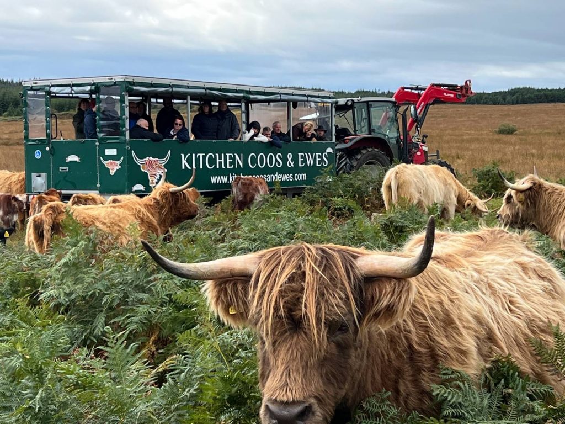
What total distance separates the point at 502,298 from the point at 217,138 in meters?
9.89

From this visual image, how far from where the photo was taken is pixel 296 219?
6.26m

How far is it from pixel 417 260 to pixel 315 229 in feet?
11.3

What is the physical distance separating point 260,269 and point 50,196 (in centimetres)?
728

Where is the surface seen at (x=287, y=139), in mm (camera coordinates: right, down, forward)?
(120, -1646, 14375)

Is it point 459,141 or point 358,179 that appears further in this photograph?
point 459,141

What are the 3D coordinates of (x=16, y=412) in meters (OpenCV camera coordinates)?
(-1.27, 0.96, 3.01)

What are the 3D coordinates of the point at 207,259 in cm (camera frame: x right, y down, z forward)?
(-63, 40, 532)

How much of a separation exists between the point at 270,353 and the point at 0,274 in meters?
4.20

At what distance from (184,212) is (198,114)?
4234 mm

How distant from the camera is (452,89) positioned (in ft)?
65.5

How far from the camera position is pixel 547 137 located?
46.3 metres

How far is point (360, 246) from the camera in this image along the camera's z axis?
5.69m

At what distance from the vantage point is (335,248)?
2.94m

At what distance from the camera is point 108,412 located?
10.4 feet

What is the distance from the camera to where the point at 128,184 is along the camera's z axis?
36.6 ft

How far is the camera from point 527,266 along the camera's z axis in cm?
432

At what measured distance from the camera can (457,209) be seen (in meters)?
12.3

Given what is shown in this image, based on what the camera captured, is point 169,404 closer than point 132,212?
Yes

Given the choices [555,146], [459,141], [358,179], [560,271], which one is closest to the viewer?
[560,271]

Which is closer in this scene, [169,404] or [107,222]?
[169,404]

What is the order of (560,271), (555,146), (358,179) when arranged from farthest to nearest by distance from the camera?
1. (555,146)
2. (358,179)
3. (560,271)

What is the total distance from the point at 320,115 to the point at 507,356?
12562 millimetres
